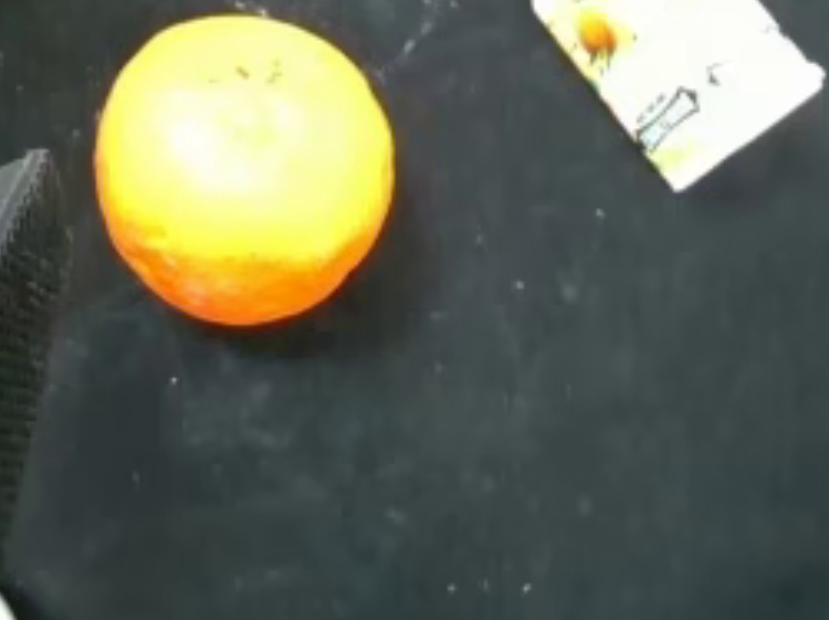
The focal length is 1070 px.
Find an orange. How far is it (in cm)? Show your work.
Location: (243, 157)
Edge pixels: (245, 18), (245, 323)
Span in pixels = 323 - 18 = 305 px
True span: about 7.1 cm
Distance = focal length * true span / span in pixels = 1070 * 7.1 / 305 = 24.9 cm
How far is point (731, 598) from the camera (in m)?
0.292
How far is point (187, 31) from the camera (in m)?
0.247
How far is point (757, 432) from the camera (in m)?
0.312
